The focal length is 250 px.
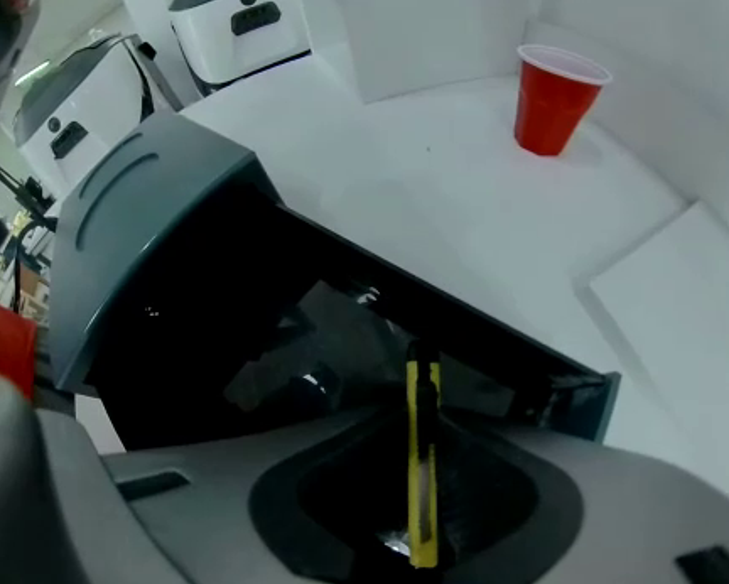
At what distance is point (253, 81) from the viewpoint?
0.37 meters

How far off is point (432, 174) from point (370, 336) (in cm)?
12.5

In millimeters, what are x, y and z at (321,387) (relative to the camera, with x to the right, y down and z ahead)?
(-23, 49, 131)

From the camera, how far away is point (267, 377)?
0.14 m

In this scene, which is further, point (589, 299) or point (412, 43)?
point (412, 43)

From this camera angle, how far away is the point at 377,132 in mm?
210

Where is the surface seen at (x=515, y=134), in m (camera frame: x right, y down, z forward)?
(0.123, -0.137, 0.168)

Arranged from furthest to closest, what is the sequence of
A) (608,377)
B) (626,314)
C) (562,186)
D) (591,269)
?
(562,186) → (591,269) → (626,314) → (608,377)

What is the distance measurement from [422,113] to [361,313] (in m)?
0.20

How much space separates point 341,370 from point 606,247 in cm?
18.0

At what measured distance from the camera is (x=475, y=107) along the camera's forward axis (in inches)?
7.94

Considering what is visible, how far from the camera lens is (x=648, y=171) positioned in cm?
12.5

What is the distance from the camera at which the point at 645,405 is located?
0.08 metres

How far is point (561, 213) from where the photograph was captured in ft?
0.44

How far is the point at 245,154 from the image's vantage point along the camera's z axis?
0.367ft

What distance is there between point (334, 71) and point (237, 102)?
16.8 centimetres

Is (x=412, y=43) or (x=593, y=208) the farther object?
(x=412, y=43)

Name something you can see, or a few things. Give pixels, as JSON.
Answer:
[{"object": "open dark box", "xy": [564, 394]}, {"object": "yellow utility knife", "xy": [424, 438]}]
